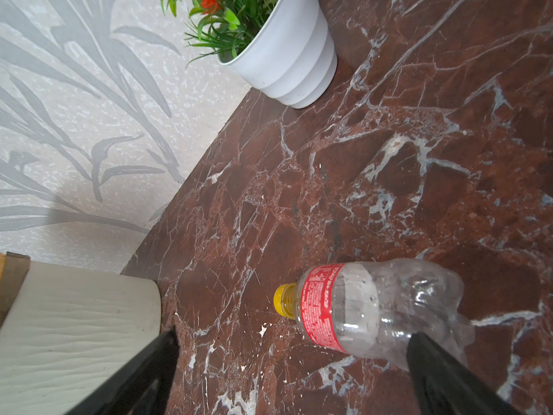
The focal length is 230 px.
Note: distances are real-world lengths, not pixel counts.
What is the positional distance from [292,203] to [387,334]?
188 millimetres

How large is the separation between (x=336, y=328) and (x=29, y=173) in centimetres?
65.7

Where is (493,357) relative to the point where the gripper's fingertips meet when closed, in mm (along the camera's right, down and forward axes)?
(130, 35, 42)

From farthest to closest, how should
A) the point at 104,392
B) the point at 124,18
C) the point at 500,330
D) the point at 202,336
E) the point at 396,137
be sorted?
the point at 124,18 > the point at 202,336 > the point at 396,137 > the point at 500,330 > the point at 104,392

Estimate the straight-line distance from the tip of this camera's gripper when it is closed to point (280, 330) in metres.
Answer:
0.178

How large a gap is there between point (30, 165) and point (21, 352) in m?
0.346

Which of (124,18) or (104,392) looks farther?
(124,18)

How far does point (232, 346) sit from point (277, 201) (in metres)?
0.184

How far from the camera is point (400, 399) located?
6.41 inches

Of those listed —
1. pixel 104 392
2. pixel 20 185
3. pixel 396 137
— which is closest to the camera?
pixel 104 392

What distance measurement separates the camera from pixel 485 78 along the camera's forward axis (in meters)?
0.181

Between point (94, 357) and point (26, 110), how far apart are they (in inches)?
16.06

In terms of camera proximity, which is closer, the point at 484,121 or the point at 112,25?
the point at 484,121

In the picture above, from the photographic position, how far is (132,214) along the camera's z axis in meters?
0.640

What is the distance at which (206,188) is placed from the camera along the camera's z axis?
484 millimetres

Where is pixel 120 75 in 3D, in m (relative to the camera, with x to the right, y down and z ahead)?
(-0.273, -0.219, 0.430)

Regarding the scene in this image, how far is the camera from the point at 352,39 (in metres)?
0.304

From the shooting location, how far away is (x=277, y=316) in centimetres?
26.5

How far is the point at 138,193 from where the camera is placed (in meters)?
0.603

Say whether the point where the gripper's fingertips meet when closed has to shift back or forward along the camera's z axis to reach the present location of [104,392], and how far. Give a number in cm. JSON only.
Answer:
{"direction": "back", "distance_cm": 2.7}

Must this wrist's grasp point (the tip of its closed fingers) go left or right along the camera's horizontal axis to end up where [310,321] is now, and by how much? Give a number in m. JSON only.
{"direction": "right", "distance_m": 0.021}

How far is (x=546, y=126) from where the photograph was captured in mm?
147

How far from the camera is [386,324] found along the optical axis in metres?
0.130

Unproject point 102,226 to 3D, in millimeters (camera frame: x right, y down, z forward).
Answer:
(-457, 46, 642)

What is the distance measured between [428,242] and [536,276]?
0.061 meters

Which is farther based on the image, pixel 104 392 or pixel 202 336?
pixel 202 336

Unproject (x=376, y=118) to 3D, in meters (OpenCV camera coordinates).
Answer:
(0.108, -0.088, 0.244)
